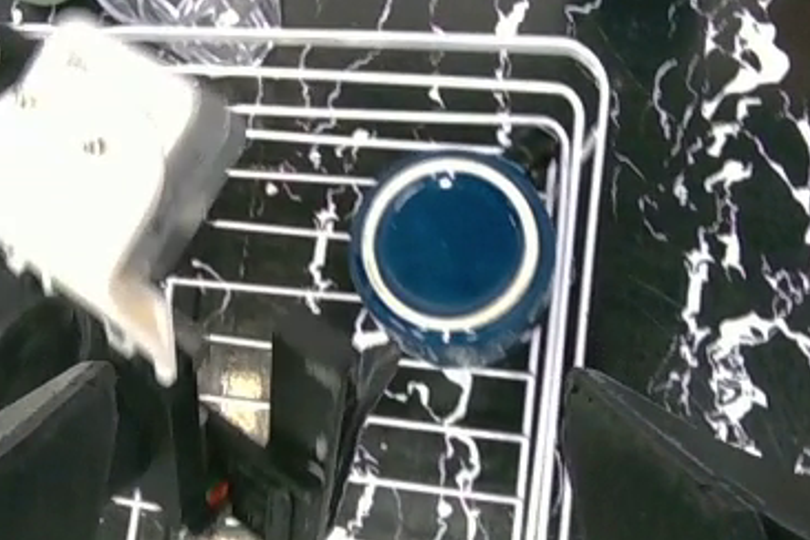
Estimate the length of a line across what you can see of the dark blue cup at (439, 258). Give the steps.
Real size ≈ 8.1 cm
Endpoints: (348, 258), (554, 258)
Apparent size = 554 − 348 = 206 px
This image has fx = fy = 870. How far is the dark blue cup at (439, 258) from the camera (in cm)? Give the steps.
Depth = focal length × real size / apparent size = 870 × 8.1 / 206 = 34.2 cm
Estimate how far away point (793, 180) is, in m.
0.418
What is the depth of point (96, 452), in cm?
14.0
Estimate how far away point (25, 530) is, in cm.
10.9
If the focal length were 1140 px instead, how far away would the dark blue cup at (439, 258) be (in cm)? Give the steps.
Depth = focal length × real size / apparent size = 1140 × 8.1 / 206 = 44.8 cm
